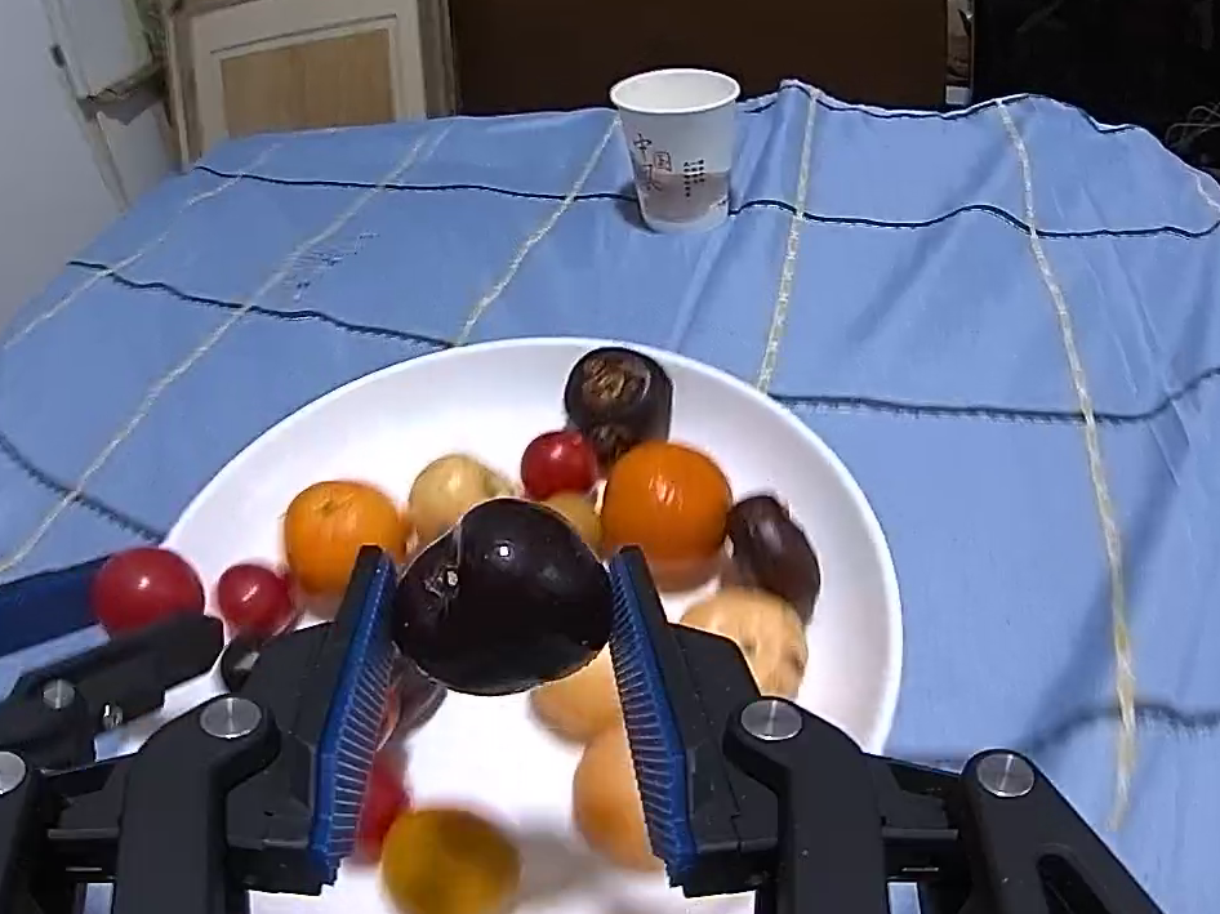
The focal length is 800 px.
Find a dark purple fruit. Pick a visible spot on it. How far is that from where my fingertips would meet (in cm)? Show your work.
Where the fingertips would meet: at (511, 588), depth ≈ 12.9 cm
Dark purple fruit: at (501, 610), depth ≈ 10.7 cm
Forward = object depth − fingertip depth = 10.7 − 12.9 = -2.2 cm
Right of the fingertips ≈ -0.2 cm
Down from the fingertips ≈ -0.3 cm
Total distance = √(forward² + right² + down²) = √((-2.2)² + (-0.2)² + (-0.3)²) = 2.2 cm
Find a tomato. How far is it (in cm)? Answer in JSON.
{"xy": [148, 588], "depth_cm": 17.3}
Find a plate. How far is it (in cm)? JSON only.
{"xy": [868, 588], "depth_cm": 22.0}
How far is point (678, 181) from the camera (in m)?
0.435
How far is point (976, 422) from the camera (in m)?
0.301
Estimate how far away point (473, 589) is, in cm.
10.8
